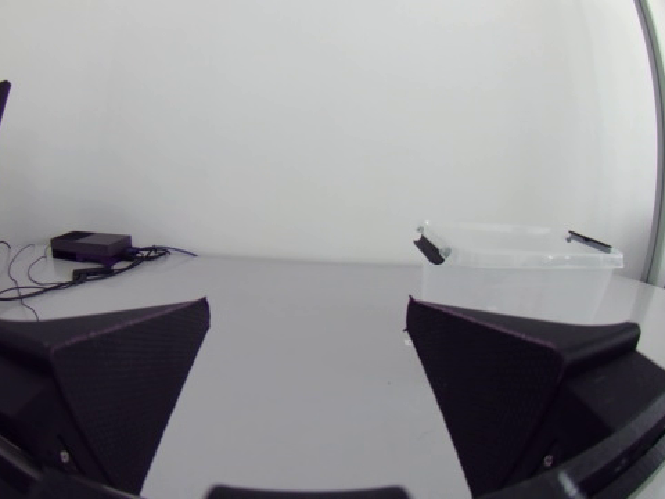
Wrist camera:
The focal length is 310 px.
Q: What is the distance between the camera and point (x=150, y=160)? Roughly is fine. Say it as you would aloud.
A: seventy-two centimetres
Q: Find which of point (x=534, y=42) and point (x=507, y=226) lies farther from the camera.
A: point (x=534, y=42)
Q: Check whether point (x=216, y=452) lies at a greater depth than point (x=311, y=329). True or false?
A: false
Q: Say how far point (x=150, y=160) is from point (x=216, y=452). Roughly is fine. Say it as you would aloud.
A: seventy-six centimetres
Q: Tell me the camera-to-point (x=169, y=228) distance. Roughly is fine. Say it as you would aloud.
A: seventy-eight centimetres
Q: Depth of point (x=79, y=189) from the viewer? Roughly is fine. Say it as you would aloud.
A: seventy-three centimetres
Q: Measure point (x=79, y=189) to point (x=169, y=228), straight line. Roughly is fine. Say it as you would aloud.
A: thirty-six centimetres
